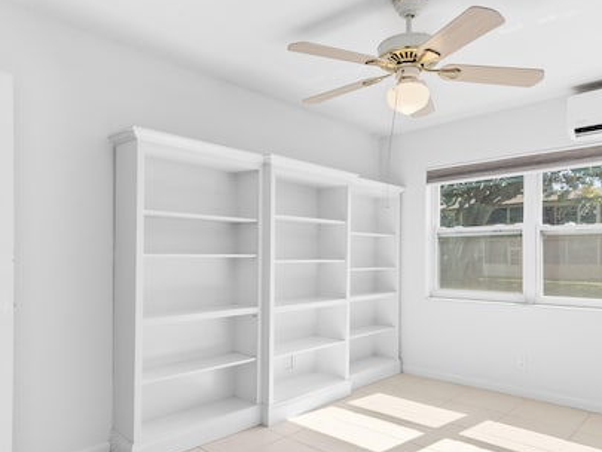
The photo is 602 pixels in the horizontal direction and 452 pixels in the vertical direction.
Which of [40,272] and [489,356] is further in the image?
[489,356]

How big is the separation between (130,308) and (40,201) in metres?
0.80

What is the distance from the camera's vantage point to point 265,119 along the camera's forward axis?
155 inches

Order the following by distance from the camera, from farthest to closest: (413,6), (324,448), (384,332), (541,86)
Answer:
(384,332) > (541,86) > (324,448) > (413,6)

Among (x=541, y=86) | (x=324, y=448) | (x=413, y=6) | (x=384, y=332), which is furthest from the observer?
(x=384, y=332)

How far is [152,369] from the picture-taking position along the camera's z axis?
10.2 ft

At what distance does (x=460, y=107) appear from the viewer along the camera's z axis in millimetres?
4096

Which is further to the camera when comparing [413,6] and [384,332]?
[384,332]

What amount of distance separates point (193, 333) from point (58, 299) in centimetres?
94

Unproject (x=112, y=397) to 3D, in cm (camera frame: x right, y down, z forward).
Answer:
(-121, 111, 295)

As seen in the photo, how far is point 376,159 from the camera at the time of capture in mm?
5122

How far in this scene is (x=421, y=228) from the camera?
468cm

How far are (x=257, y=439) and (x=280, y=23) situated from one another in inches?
107

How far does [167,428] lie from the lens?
2945 millimetres

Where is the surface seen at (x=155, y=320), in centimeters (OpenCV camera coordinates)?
(-91, 60, 288)

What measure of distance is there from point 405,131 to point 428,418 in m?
2.94

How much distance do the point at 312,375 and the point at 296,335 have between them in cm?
41

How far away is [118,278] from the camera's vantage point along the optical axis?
2954 mm

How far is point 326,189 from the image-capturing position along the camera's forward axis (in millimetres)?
4323

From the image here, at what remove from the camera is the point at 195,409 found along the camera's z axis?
10.8ft

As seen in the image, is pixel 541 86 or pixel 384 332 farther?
pixel 384 332

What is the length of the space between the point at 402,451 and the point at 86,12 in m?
3.29

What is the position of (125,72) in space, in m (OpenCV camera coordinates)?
(-1.14, -1.01, 3.12)
